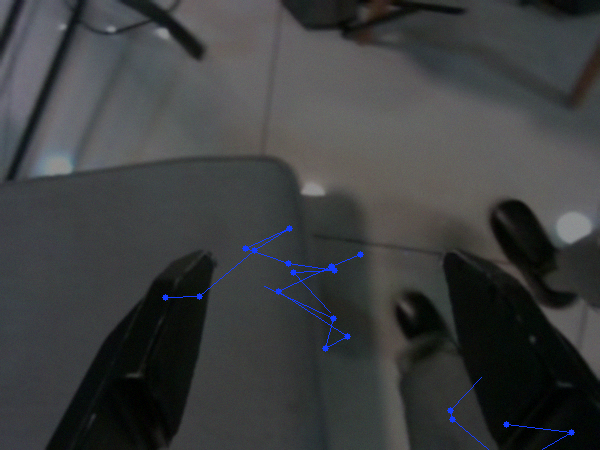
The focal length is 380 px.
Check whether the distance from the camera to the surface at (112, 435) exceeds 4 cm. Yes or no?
yes

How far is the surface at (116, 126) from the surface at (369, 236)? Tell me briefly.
They're about 61.2 cm apart.

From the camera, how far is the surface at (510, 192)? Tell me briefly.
Roughly 67.2 cm.

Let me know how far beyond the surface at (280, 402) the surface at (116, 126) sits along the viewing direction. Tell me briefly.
My estimate is 52.7 cm.

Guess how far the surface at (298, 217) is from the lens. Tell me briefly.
Roughly 35.5 cm.

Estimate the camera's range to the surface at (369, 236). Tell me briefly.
The camera is 72.0 cm from the surface at (369, 236).

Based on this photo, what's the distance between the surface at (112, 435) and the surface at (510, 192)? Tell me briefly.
I get 73.0 cm.

